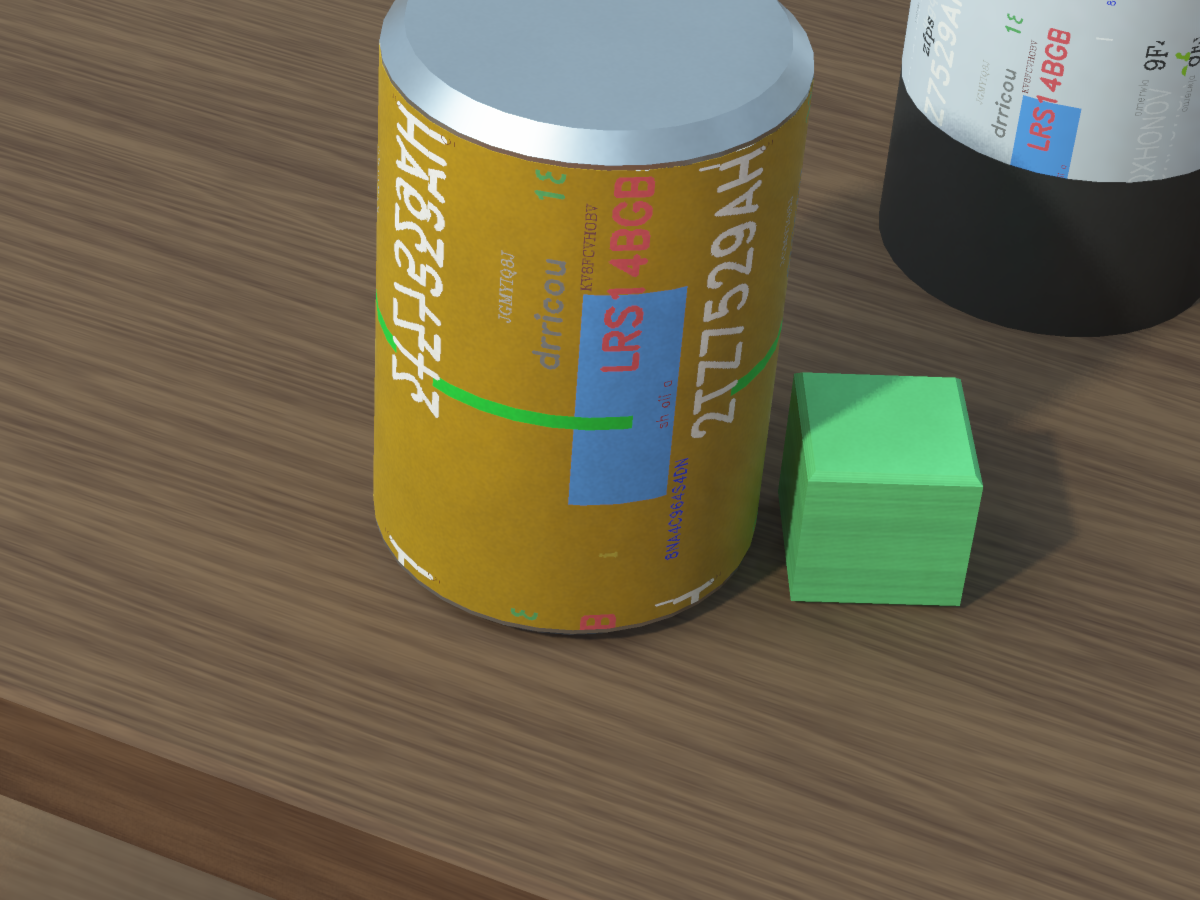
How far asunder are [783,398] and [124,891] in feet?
2.835

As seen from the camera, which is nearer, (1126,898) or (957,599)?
(1126,898)

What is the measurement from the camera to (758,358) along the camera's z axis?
47.9cm

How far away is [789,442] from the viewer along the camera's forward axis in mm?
521

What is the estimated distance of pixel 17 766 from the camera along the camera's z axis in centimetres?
49.3

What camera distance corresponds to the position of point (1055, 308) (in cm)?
58.1

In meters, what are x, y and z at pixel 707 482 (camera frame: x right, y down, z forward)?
(0.019, 0.006, 0.485)

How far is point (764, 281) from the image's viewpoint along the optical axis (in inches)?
18.39

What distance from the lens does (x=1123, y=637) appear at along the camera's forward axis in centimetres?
51.1

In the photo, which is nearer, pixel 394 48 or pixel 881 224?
pixel 394 48

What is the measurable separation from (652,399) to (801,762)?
2.80 inches

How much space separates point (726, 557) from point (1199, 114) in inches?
5.60

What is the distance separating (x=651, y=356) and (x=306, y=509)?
0.097 m

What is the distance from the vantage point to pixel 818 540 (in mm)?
502

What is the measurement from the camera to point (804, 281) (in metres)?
0.595

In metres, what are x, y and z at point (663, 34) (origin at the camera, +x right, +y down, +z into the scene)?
(0.011, -0.070, 0.458)

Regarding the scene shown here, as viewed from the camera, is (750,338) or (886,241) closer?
(750,338)
